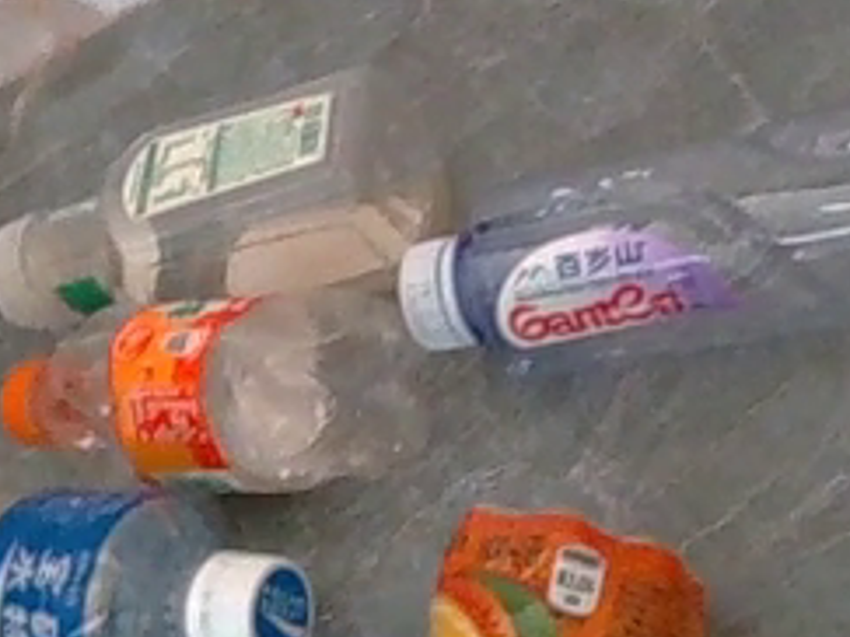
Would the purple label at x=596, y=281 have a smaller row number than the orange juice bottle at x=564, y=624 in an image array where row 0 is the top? Yes.
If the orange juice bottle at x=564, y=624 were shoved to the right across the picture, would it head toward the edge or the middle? The edge.
